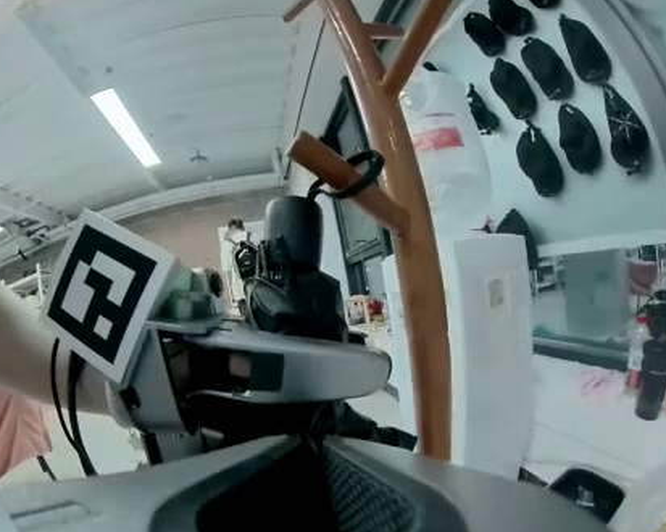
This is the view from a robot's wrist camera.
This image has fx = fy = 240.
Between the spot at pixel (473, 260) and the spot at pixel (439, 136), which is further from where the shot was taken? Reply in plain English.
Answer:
That would be the spot at pixel (439, 136).
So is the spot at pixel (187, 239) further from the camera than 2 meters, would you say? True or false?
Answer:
true
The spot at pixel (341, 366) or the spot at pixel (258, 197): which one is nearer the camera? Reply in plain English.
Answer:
That would be the spot at pixel (341, 366).
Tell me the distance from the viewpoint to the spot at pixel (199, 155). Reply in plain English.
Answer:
2.52 meters from the camera.
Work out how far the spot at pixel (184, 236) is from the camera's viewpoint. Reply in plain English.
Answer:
That's 3.38 meters.
